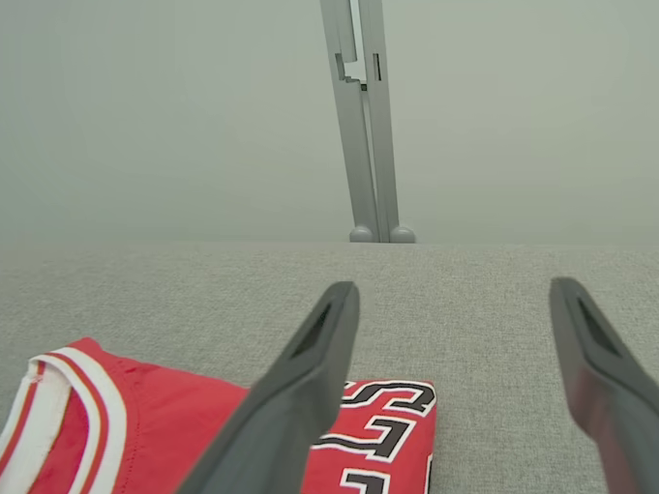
Q1. How far is the spot at pixel (460, 280) away from the spot at pixel (479, 2)? Give it in cm.
A1. 40.1 cm

Q2. how far away is the spot at pixel (300, 370) from the camera in this shot
Give it in cm.
A2. 8.5 cm

Q3. Estimate the distance from the camera to the spot at pixel (100, 12). Give it in cm.
A3. 74.9 cm

Q4. Let me know the depth of the spot at pixel (460, 280). Give it in cm.
A4. 38.3 cm

Q5. The spot at pixel (348, 183) vs the spot at pixel (398, 399): is the first one farther from the camera? Return a boolean.
A5. true

